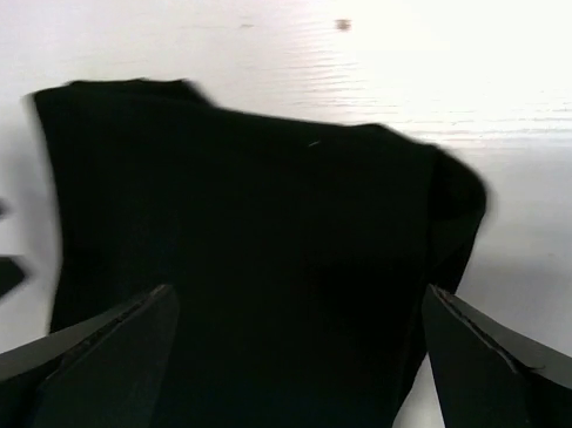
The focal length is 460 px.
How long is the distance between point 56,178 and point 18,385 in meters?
0.264

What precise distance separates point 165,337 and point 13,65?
0.962 ft

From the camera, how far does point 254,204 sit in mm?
249

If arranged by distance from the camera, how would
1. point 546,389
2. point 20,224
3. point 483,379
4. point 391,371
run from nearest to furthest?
point 546,389 → point 483,379 → point 391,371 → point 20,224

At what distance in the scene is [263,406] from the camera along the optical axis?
0.269 meters

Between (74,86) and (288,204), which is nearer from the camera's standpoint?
(288,204)

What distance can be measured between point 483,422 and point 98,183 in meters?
0.265

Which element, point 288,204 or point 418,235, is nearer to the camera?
point 418,235

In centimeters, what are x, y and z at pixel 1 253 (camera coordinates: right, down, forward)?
(-23.6, 3.4, 39.6)

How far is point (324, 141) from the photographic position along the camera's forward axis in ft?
0.742

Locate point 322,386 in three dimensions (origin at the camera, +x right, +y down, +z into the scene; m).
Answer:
(0.020, 0.096, 0.248)

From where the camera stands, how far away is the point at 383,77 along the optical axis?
22.4 cm

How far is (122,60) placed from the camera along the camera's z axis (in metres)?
0.297

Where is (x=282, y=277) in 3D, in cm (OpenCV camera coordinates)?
(-0.2, 3.5, 24.9)

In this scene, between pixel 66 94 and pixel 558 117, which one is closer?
pixel 558 117

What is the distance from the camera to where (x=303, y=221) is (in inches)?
9.33

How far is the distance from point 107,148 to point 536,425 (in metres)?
0.271

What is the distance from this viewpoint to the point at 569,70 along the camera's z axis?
0.187 metres

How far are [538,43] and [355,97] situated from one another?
3.32 inches

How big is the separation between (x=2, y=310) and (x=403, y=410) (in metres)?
0.355

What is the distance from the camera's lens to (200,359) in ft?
0.927

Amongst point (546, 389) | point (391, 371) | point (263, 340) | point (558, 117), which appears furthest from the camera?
point (263, 340)

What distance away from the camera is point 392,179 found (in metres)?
0.215
